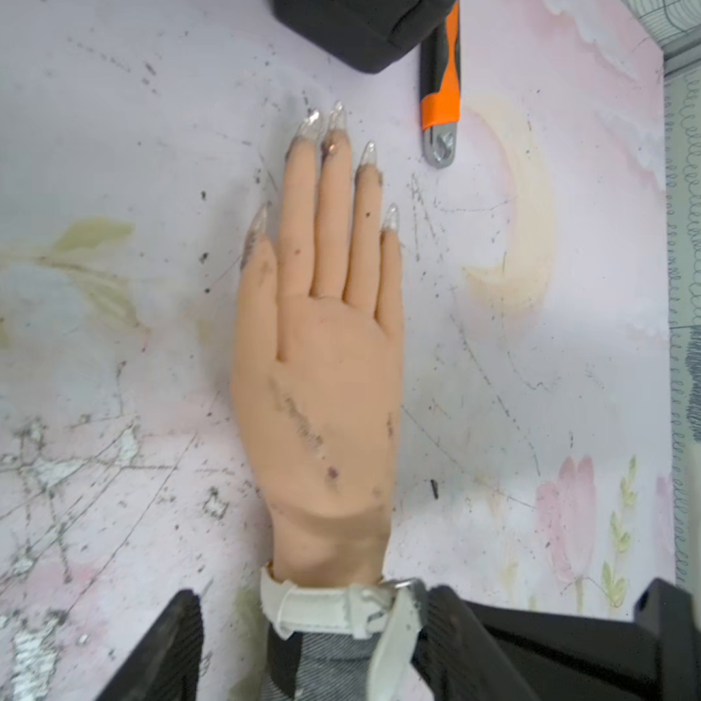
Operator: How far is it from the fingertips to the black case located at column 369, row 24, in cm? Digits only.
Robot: 23.2
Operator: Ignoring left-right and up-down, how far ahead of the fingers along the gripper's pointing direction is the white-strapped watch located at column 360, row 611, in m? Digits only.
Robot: 0.039
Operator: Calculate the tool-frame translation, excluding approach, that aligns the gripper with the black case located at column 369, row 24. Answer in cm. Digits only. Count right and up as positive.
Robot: (2.6, 13.0)
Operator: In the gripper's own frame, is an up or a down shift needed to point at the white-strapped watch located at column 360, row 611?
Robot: down
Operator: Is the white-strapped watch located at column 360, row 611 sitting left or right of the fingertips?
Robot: right
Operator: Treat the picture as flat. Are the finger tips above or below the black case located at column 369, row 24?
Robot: below
